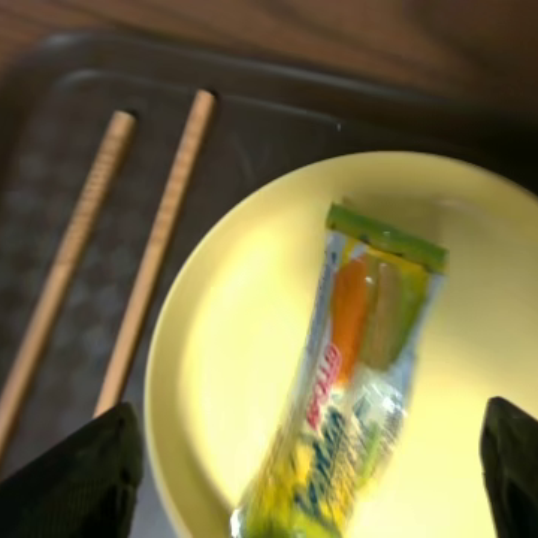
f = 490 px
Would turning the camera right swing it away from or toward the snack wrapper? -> toward
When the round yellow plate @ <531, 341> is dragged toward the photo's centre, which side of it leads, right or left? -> left
